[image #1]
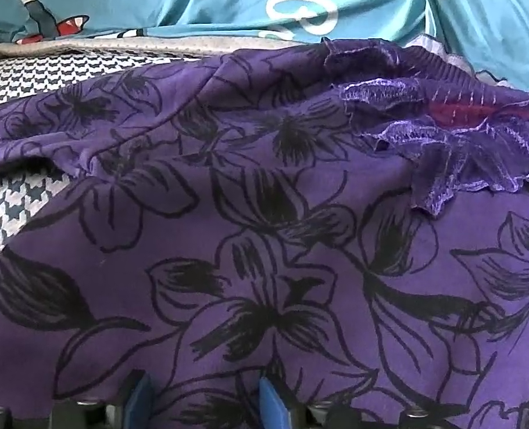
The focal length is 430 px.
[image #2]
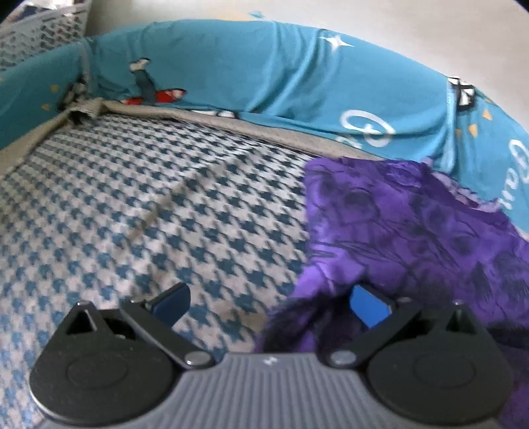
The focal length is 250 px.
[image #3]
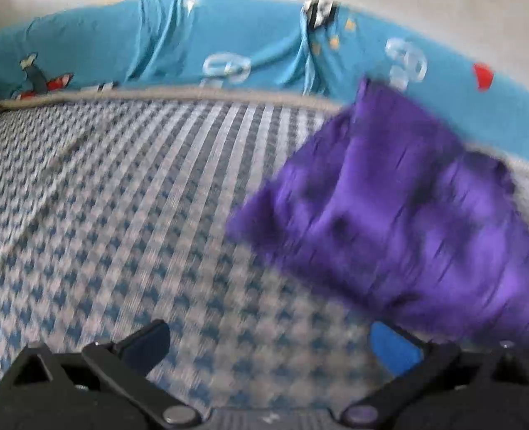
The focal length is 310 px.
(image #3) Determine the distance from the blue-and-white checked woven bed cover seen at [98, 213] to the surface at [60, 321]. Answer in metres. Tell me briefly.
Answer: Somewhere around 0.115 meters.
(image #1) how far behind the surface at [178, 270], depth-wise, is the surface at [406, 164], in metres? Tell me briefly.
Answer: Roughly 0.068 meters farther from the camera.
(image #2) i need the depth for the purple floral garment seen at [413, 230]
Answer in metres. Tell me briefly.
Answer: Roughly 0.199 meters from the viewpoint.
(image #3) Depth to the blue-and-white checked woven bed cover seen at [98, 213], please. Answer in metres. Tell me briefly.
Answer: About 0.265 meters.
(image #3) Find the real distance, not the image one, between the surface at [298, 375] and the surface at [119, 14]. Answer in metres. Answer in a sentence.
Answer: I'd say 0.573 meters.
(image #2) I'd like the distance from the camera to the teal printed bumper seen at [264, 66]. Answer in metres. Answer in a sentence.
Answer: Its depth is about 0.303 meters.
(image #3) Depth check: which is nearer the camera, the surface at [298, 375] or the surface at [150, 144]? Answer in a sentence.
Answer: It looks like the surface at [298, 375] is nearer.
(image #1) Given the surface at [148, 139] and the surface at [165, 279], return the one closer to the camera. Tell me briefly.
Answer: Going with the surface at [165, 279].
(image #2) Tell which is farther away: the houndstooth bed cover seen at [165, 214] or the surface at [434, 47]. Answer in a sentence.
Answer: The surface at [434, 47] is the more distant one.
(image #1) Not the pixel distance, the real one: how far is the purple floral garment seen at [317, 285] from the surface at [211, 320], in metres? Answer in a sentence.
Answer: It comes to 0.048 meters.
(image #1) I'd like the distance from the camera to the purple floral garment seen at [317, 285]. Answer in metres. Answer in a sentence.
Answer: It's roughly 0.184 meters from the lens.
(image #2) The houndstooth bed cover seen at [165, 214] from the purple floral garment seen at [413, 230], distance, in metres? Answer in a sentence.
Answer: I get 0.226 meters.
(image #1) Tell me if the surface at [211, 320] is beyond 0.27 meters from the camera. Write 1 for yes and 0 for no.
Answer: 0
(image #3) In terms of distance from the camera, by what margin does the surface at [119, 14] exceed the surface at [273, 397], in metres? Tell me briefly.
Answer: 0.241 meters farther.
